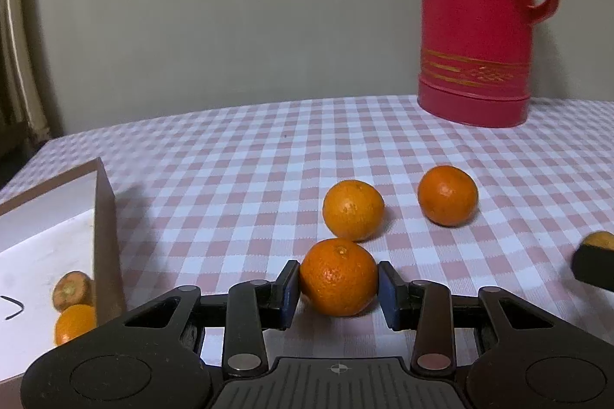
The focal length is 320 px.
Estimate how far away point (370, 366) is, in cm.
6.1
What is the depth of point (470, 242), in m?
0.20
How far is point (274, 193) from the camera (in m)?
0.26
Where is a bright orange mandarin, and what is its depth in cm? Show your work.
Position in the image: (338, 273)
Opposite edges: (338, 238), (338, 315)
Apparent size = 315 - 238 = 77 px
Physical size ~ 3.5 cm
Distance from the camera = focal length * physical size / apparent size = 320 * 3.5 / 77 = 14.5 cm
